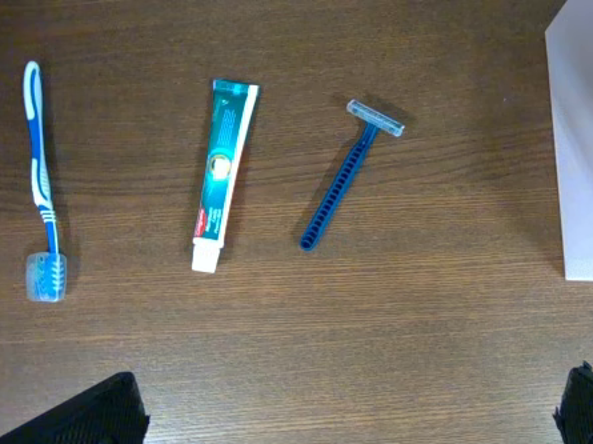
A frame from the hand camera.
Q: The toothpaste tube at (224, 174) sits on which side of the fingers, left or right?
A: Left
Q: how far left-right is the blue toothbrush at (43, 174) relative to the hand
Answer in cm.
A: 24 centimeters to the left
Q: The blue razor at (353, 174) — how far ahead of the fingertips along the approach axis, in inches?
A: Roughly 9 inches
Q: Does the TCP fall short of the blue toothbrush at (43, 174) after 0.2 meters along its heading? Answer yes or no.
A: Yes
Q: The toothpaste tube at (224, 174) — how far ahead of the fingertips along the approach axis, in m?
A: Roughly 0.23 meters
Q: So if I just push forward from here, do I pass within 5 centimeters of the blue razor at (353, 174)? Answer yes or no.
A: Yes
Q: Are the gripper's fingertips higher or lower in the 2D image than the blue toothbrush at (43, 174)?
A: Lower
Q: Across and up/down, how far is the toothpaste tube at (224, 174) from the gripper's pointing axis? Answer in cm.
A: 9 centimeters to the left, 2 centimeters down
